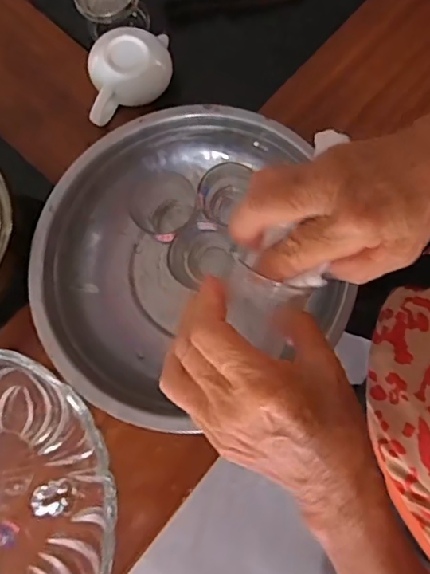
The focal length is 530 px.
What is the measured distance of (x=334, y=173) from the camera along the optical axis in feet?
0.884

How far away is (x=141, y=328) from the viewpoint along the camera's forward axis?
513 mm

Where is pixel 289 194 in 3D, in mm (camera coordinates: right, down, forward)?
(40, -50, 272)

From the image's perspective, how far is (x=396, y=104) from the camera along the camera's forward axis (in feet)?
1.716

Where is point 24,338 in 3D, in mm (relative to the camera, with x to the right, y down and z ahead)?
(-159, 34, 527)

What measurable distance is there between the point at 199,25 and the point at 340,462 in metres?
0.468

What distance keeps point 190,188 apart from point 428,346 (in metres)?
0.264

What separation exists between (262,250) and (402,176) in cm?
9.3

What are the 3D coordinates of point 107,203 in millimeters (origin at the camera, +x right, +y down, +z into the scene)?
(-93, -82, 503)

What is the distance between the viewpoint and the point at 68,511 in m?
0.470

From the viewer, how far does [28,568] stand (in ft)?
1.544

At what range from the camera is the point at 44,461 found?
47.9 cm

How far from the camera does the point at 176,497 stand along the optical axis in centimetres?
50.3

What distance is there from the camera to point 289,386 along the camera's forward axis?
281mm

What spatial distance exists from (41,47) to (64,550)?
1.499 feet

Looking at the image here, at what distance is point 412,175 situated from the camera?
0.849 ft

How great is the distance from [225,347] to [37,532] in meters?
0.279
